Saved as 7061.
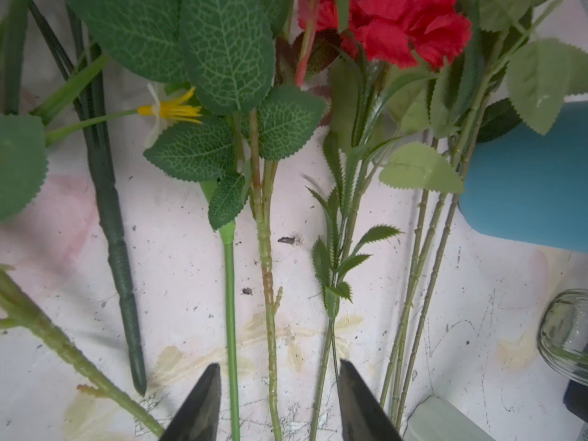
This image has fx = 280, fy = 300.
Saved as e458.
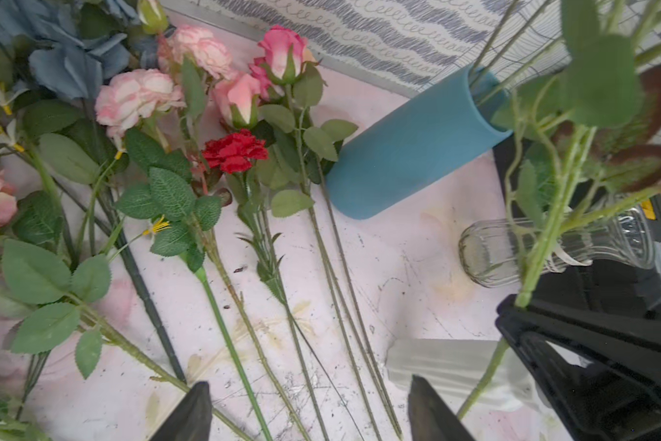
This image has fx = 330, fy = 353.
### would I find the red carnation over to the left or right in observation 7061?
right

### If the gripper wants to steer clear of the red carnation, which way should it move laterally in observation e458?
right

